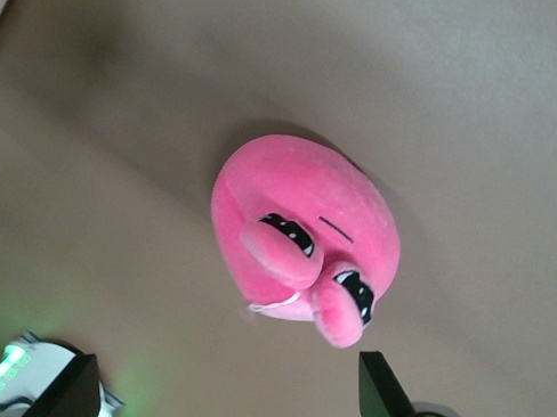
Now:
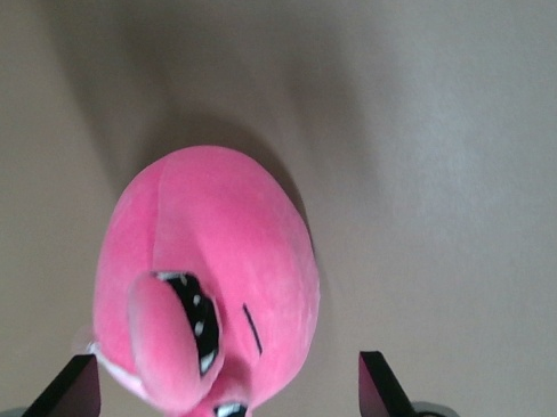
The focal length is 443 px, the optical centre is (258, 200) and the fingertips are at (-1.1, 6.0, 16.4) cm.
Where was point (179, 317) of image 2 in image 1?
[274, 231]
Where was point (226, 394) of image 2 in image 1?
[338, 269]
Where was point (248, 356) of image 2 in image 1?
[343, 246]
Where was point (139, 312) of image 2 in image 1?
[250, 241]
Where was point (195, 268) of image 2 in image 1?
[274, 210]
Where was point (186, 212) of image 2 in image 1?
[250, 186]
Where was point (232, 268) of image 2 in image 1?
[297, 199]
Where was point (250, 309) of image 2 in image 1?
[325, 217]
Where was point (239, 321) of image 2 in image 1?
[322, 228]
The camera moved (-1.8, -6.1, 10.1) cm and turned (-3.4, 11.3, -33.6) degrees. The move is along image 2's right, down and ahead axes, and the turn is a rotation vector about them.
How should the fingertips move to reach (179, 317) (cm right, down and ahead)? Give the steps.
In image 1: (274, 231)
Lens distortion: small
With the camera's turn undone = (274, 231) rotated by (3.4, -11.3, 33.6) degrees = (178, 185)
Disparity in y = 185 - 317 = -132 px
Pixels from centre = 185 - 200 = -15 px
Depth = (focal length * move down - pixels from centre * move ahead) / disparity = (443 * (-6.1) - (-15) * 10.1) / (-132) = (-2702.3 - (-151.5)) / (-132) = -2550.8 / (-132) = 19.3 cm
Right of the camera = (x - centre x) * depth / focal length = (179 - 258) * 19.3 / 443 = -3.4 cm
Down from the camera = (y - centre y) * depth / focal length = (317 - 200) * 19.3 / 443 = 5.1 cm
From the fingertips = (right, down, depth) - fingertips = (-3.4, 5.1, 19.3) - (-1.1, 6.0, 16.4) = (-2.3, -0.9, 2.9) cm
Is that point where the fingertips would close? no
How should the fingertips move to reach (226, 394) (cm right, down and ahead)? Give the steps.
In image 1: (338, 269)
Lens distortion: small
With the camera's turn undone = (338, 269) rotated by (3.4, -11.3, 33.6) degrees = (211, 251)
Disparity in y = 251 - 394 = -143 px
Pixels from centre = 251 - 200 = 51 px
Depth = (focal length * move down - pixels from centre * move ahead) / disparity = (443 * (-6.1) - 51 * 10.1) / (-143) = (-2702.3 - 515.1) / (-143) = -3217.4 / (-143) = 22.5 cm
Right of the camera = (x - centre x) * depth / focal length = (226 - 258) * 22.5 / 443 = -1.6 cm
Down from the camera = (y - centre y) * depth / focal length = (394 - 200) * 22.5 / 443 = 9.9 cm
From the fingertips = (right, down, depth) - fingertips = (-1.6, 9.9, 22.5) - (-1.1, 6.0, 16.4) = (-0.5, 3.9, 6.1) cm
Is that point where the fingertips would close? no
